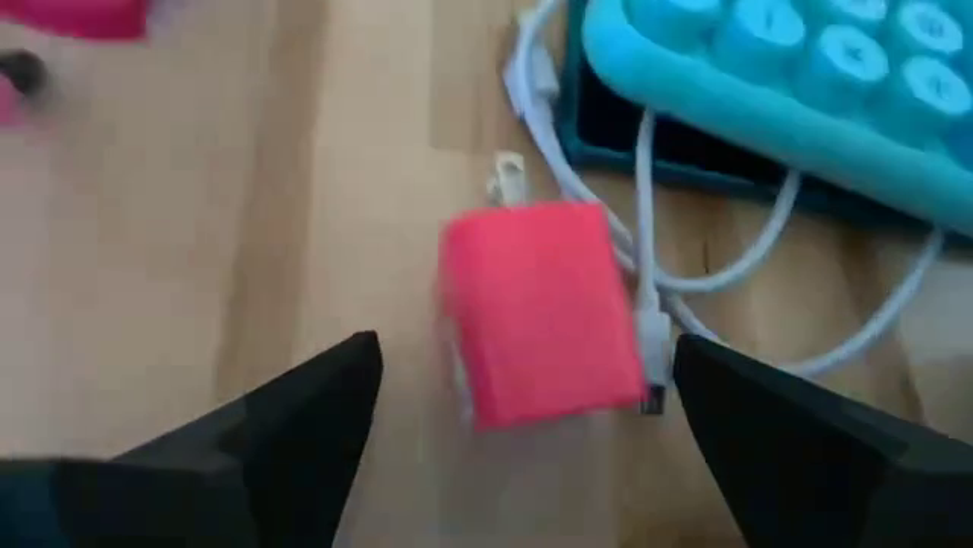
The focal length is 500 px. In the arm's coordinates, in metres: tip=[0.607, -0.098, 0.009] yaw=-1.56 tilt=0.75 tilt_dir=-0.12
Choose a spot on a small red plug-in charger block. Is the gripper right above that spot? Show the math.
Small red plug-in charger block: pixel (541, 311)
Going straight down, the gripper lands at: (531, 356)
Offset right in the picture ≈ -0.001 m
Offset up in the picture ≈ 0.005 m
Picture right, in the arm's axes = (cos(yaw), sin(yaw)) = (cos(-1.56), sin(-1.56)) = (0.011, -1.000)
Picture up, in the arm's axes = (-sin(yaw), cos(yaw)) = (1.000, 0.011)
Move = offset right × picture right + offset up × picture up = -0.001 × (0.011, -1.000) + 0.005 × (1.000, 0.011) = (0.005, 0.001) m
Target = tip + move = (0.607, -0.098) + (0.005, 0.001) = (0.612, -0.097) m
Length of the move = √(0.005² + 0.001²) = 0.005 m
Lined up (within 0.02 m)? 0.005 < 0.02, so yes
